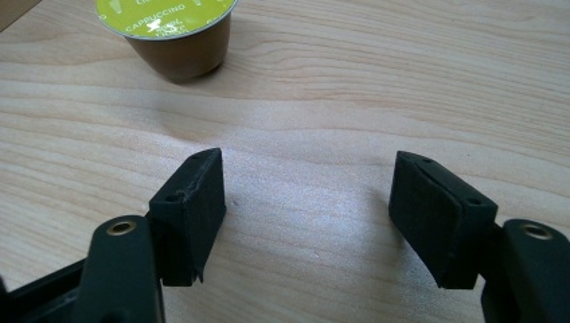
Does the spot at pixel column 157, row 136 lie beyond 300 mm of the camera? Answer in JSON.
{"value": false}

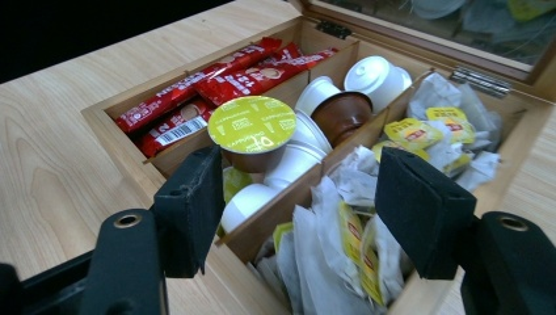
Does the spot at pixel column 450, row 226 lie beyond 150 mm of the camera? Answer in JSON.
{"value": false}

